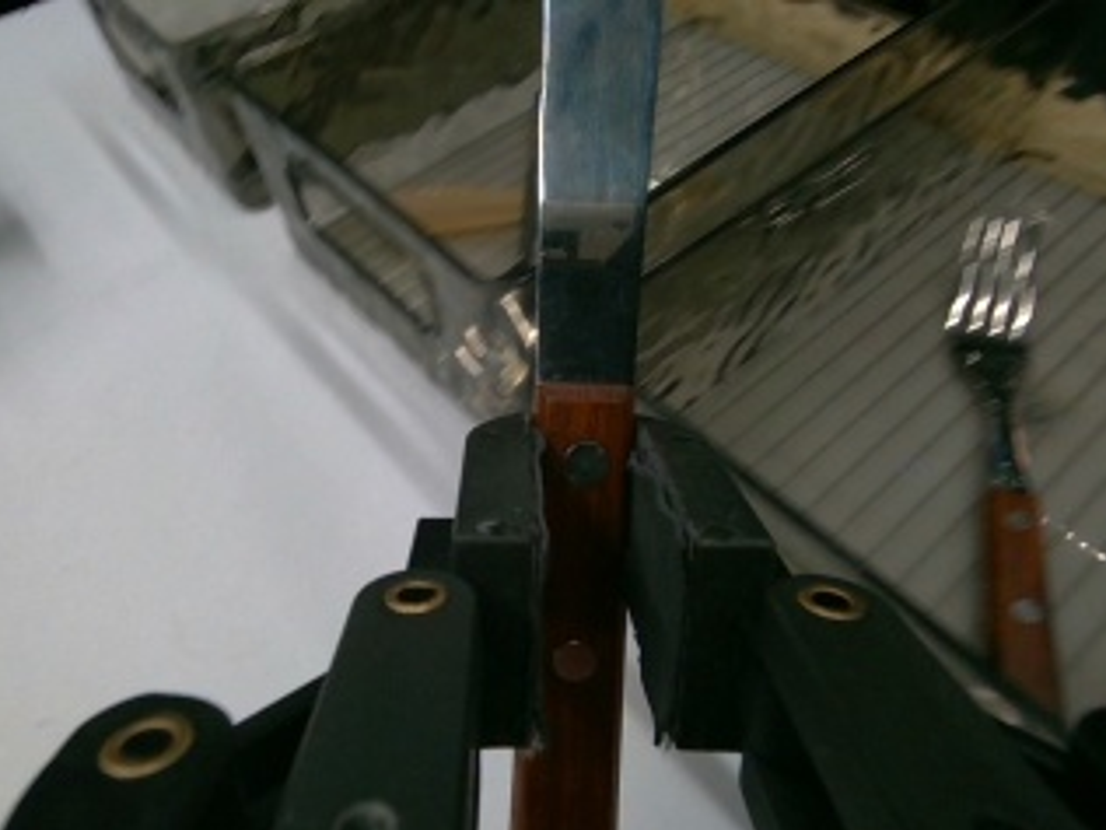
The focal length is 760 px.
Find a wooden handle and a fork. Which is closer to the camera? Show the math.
Wooden handle: pixel (1020, 639), depth ~ 18.5 cm
Fork: pixel (992, 313), depth ~ 25.8 cm
Depths: 18.5 < 25.8
Closer: wooden handle
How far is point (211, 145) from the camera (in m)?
0.312
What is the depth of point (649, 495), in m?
0.086
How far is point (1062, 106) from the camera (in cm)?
29.0
